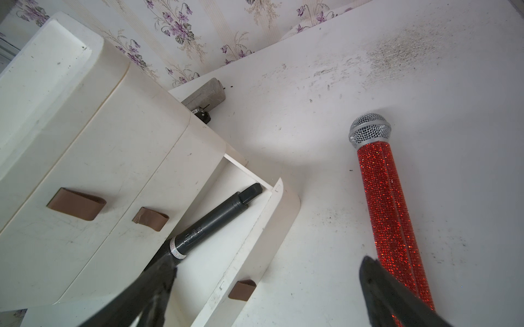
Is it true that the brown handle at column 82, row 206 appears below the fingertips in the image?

No.

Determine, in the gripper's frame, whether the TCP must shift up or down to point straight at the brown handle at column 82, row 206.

Move down.

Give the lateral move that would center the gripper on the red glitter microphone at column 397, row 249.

Looks like 13.5 centimetres to the right.

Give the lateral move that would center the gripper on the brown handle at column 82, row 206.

Looks like 18.6 centimetres to the left.

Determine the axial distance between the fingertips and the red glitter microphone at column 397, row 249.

6.9 centimetres forward.

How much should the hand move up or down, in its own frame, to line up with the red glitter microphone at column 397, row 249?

Move the gripper 6.9 centimetres down.

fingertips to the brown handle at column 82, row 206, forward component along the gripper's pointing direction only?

8.5 centimetres forward.

